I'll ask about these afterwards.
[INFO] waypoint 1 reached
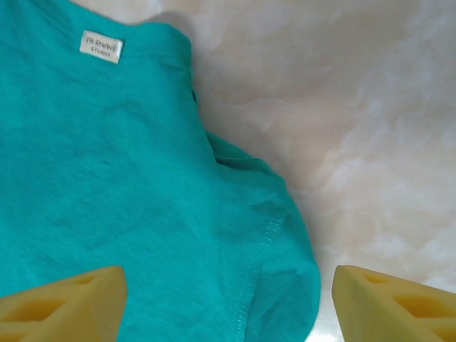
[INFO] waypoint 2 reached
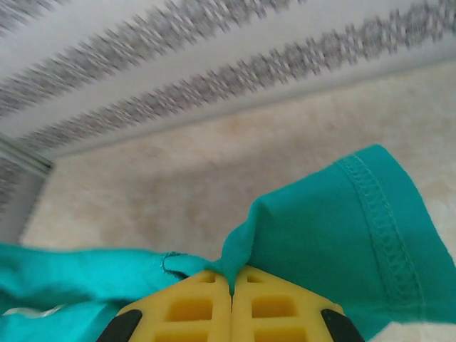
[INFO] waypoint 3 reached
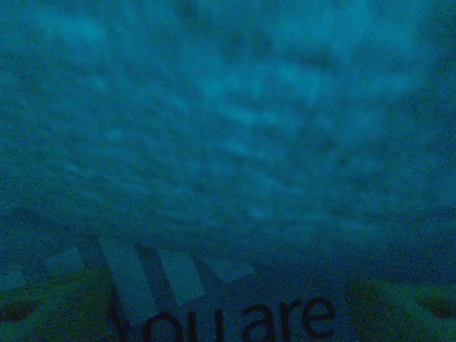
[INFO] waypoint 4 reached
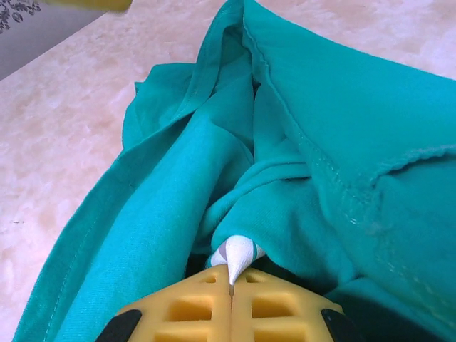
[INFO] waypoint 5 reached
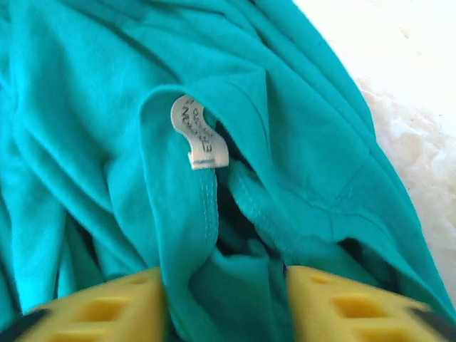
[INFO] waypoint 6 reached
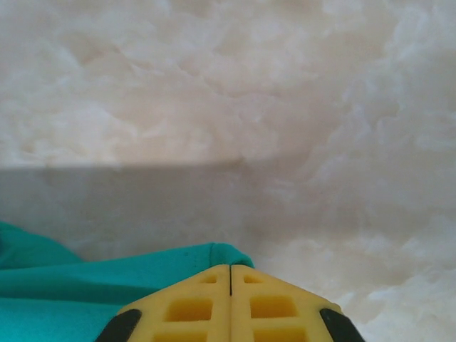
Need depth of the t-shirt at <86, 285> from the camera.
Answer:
About 15.5 cm
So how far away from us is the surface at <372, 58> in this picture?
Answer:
About 19.0 cm
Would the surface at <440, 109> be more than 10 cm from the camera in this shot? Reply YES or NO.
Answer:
YES
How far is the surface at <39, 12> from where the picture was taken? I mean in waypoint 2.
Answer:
About 43.3 cm
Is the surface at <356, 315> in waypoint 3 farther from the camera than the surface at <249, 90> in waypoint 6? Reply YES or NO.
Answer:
NO
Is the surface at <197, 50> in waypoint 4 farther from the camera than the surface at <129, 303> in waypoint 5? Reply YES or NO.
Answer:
YES
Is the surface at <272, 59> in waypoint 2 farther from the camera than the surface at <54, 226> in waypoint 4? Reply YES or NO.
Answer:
YES
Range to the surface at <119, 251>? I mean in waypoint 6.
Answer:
About 18.2 cm
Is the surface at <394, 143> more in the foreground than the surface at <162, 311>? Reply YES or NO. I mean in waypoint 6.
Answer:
NO
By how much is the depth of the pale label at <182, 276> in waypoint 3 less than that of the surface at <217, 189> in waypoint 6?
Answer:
9.4 cm
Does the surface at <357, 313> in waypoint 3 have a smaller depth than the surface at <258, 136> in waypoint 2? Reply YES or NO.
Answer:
YES
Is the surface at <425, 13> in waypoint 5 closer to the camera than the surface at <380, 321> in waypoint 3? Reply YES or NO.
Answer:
NO
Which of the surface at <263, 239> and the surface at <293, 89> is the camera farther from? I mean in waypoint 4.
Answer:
The surface at <293, 89>
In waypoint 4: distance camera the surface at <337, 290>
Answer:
About 9.0 cm
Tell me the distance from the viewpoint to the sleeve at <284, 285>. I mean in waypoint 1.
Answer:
About 17.0 cm
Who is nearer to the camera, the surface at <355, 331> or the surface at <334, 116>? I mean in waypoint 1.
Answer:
The surface at <355, 331>
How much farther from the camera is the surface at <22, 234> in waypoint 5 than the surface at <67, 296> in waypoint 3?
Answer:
2.7 cm
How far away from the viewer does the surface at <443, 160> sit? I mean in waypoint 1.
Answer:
About 15.9 cm
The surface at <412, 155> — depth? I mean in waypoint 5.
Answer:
About 19.7 cm
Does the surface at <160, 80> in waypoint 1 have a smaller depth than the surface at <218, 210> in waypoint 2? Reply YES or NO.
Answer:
YES
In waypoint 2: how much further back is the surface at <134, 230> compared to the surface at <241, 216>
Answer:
About 8.2 cm
